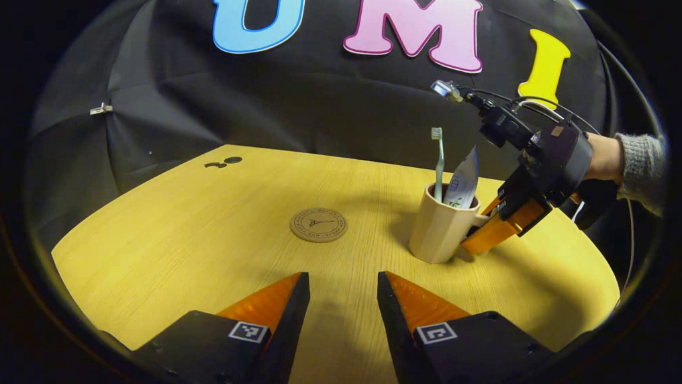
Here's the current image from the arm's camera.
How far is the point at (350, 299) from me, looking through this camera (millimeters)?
213
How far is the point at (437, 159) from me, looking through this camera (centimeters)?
58.0
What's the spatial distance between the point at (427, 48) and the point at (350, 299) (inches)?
23.5
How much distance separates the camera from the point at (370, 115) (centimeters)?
53.0
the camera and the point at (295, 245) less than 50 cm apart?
Yes.
